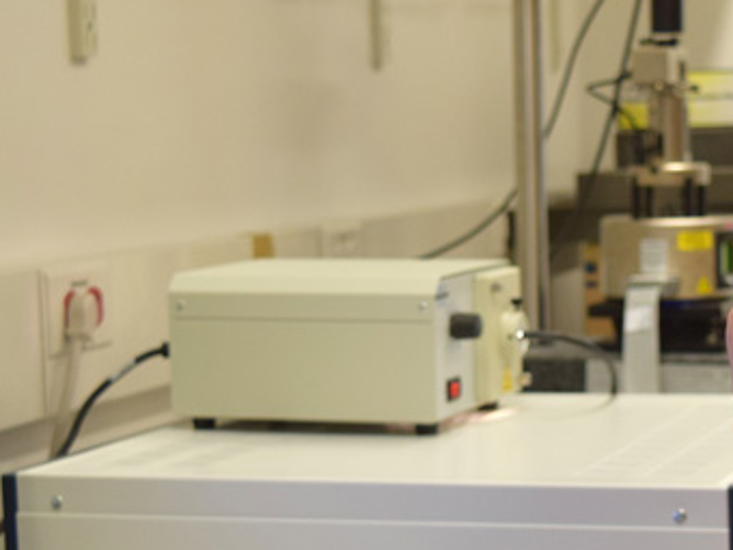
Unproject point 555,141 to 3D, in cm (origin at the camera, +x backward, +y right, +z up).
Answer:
(-295, 31, 22)

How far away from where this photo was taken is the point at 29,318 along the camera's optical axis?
62.0 inches

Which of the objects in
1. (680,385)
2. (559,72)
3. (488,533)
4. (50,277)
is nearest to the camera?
(488,533)

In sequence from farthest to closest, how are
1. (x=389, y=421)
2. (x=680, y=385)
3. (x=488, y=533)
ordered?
(x=680, y=385)
(x=389, y=421)
(x=488, y=533)

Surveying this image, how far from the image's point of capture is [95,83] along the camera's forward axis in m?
1.72

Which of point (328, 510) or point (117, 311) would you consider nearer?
point (328, 510)

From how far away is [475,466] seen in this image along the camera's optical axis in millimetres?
1179

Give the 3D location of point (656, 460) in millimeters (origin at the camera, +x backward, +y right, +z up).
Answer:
(-1172, 191, -122)

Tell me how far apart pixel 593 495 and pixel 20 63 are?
0.76m

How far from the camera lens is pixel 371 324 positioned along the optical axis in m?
1.33

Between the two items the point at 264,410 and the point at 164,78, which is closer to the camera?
the point at 264,410

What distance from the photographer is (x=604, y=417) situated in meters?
1.37

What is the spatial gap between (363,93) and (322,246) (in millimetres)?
276

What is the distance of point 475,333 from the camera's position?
1362mm

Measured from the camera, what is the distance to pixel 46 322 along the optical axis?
1596 mm

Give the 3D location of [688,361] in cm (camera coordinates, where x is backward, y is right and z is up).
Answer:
(-198, 36, -10)

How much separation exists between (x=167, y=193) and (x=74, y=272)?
0.76 ft

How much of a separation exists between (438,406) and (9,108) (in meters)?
0.52

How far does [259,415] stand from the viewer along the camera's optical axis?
138 cm

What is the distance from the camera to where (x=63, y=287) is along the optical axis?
161cm

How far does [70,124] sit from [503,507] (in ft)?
2.40

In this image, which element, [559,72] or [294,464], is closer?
[294,464]

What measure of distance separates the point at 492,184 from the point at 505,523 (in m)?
1.63
